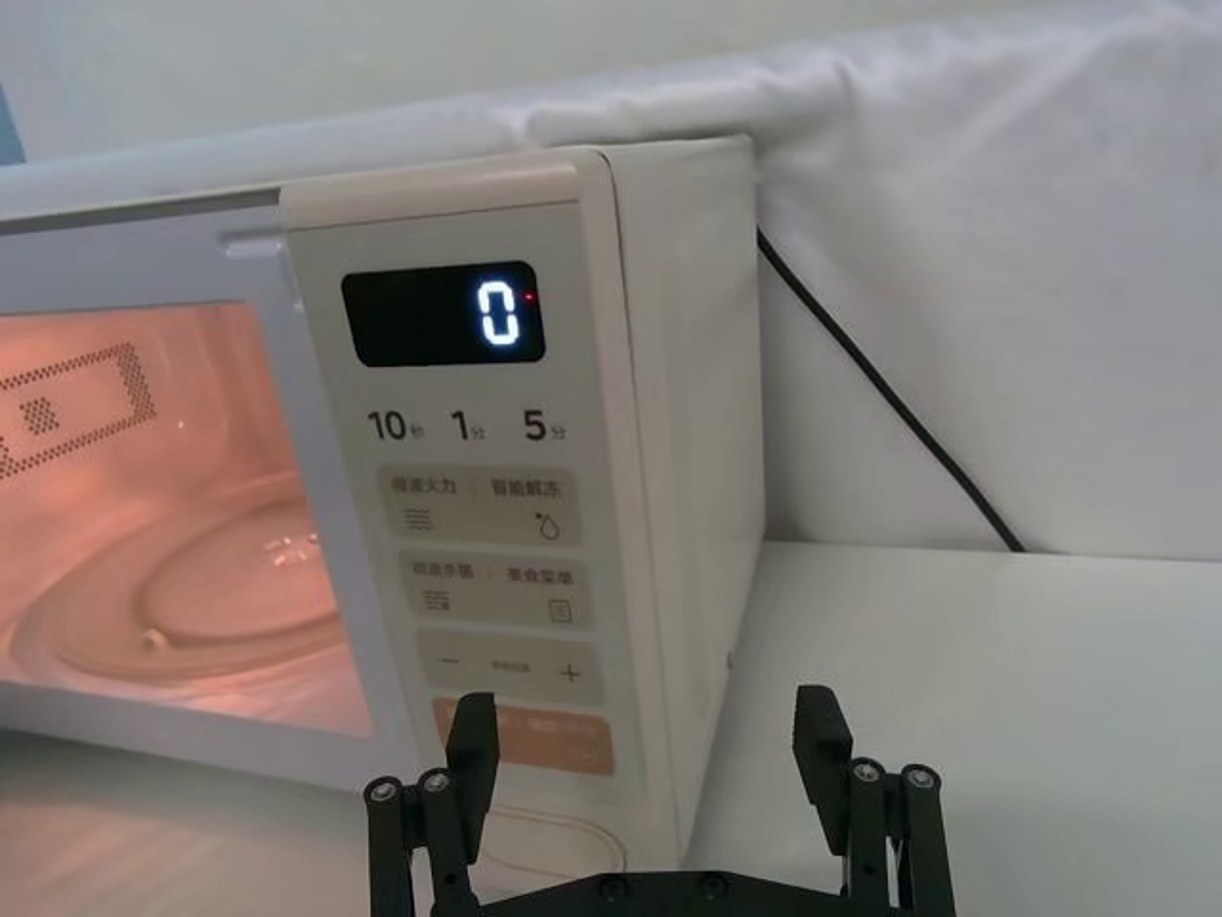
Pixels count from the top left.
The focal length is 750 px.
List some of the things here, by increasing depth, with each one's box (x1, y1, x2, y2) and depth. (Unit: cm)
- white cloth: [0, 0, 1222, 558], 38.9 cm
- white microwave oven: [0, 138, 764, 881], 41.2 cm
- glass turntable plate: [19, 474, 346, 682], 42.7 cm
- black power cord: [758, 229, 1027, 552], 44.3 cm

